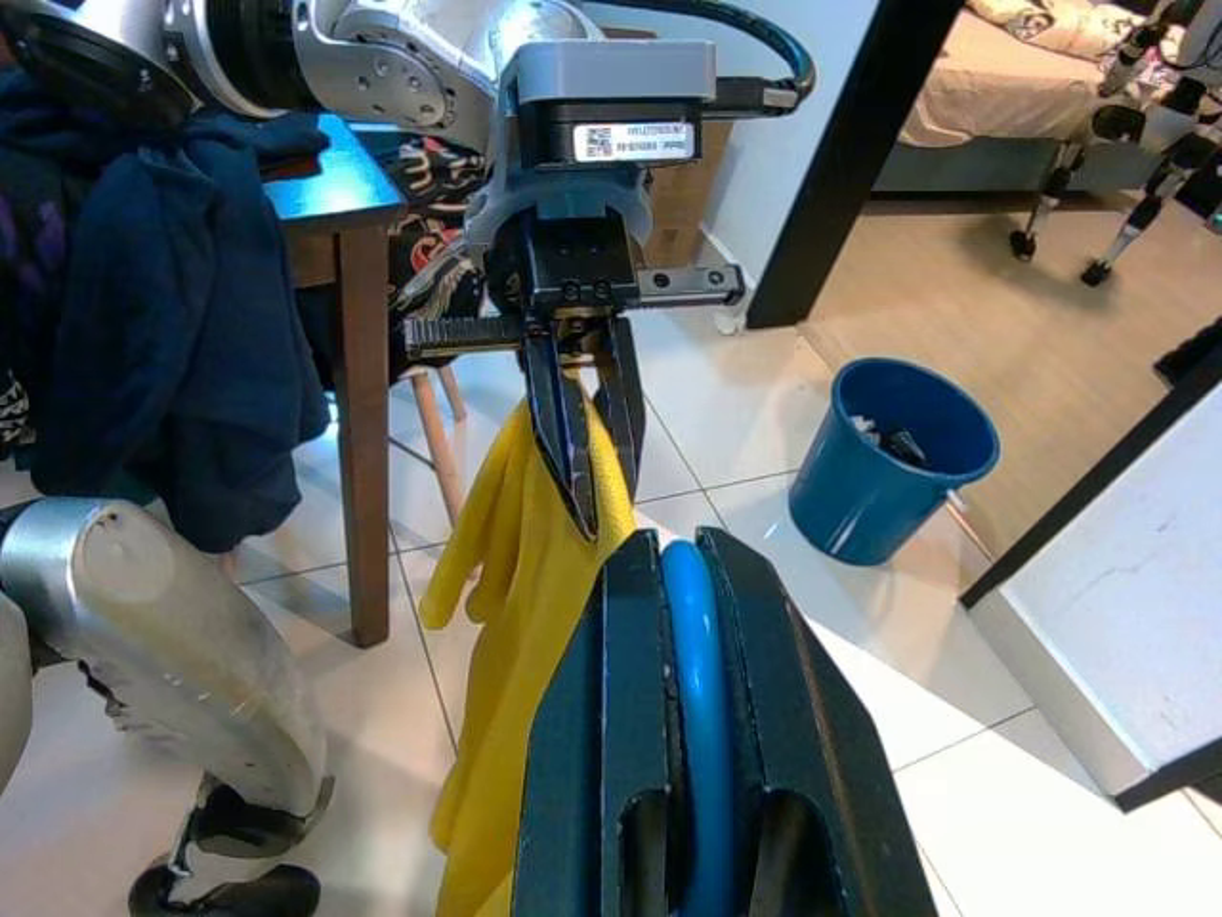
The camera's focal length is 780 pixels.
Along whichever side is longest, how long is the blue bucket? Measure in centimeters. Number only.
35

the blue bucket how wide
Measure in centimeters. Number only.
23

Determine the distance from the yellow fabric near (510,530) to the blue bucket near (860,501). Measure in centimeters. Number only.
100

